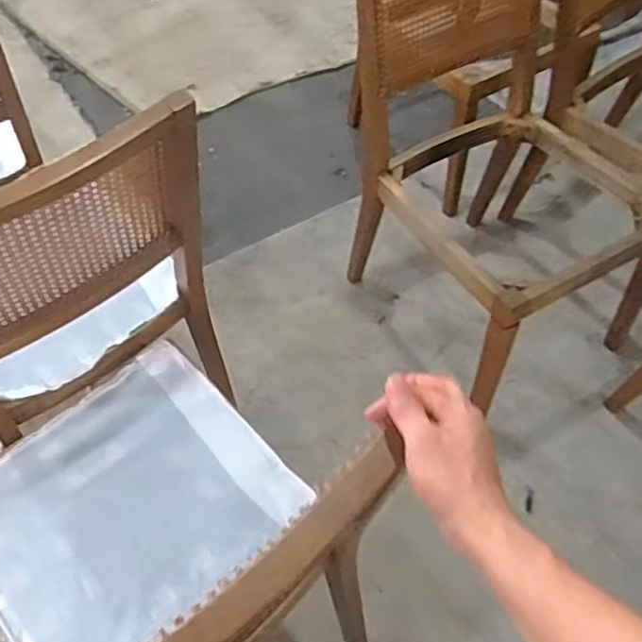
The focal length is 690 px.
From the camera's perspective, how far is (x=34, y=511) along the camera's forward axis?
1.010 meters

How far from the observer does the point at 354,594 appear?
115.4 cm

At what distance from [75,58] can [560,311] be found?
194.6 cm

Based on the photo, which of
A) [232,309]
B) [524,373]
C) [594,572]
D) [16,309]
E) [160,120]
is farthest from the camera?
[232,309]

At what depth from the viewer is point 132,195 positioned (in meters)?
0.992

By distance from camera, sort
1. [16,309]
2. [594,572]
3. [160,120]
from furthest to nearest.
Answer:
[594,572]
[16,309]
[160,120]

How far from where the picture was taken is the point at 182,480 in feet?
3.439

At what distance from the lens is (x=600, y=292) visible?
5.771 feet

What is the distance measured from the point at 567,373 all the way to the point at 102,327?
1.035m

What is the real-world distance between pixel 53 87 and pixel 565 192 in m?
1.729

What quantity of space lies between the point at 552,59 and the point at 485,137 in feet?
0.712

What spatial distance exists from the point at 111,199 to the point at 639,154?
44.65 inches

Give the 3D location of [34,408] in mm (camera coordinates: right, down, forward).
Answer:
(-486, 147, 1153)

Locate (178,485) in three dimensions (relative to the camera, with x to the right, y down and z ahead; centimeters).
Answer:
(-21.5, 24.5, 104.3)

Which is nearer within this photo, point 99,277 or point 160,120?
point 160,120

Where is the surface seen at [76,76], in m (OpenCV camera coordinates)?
(-0.885, -0.885, 2.385)

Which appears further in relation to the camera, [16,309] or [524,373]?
[524,373]

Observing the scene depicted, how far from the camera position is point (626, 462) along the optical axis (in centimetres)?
149.2

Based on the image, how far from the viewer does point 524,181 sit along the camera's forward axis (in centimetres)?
179.8

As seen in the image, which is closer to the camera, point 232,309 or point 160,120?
point 160,120

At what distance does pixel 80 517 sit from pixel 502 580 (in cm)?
71.9

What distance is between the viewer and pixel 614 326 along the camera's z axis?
5.605ft

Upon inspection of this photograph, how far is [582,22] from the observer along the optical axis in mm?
1515
